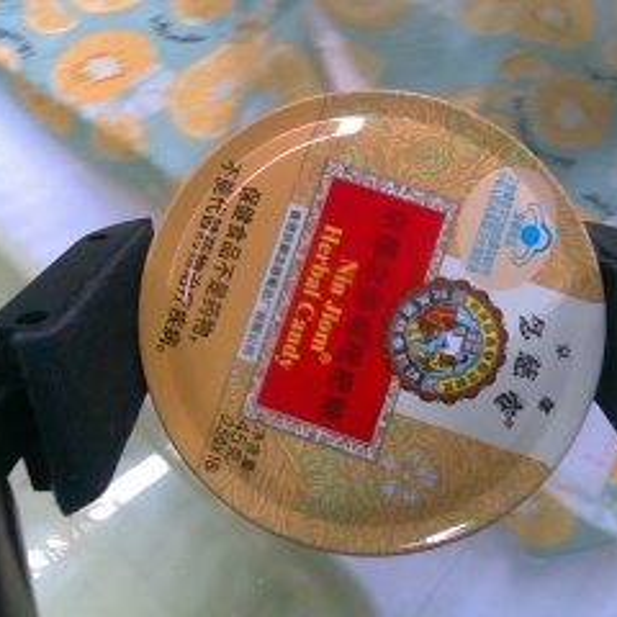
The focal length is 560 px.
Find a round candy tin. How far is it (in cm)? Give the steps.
Location: (371, 322)
Opposite edges: (140, 322), (602, 322)
Apparent span = 602 − 140 = 462 px
Actual span ≈ 6.4 cm
Distance = focal length × actual span / apparent span = 560 × 6.4 / 462 = 7.8 cm
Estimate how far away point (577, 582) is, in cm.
21.2
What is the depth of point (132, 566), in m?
0.20
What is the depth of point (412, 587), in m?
0.21
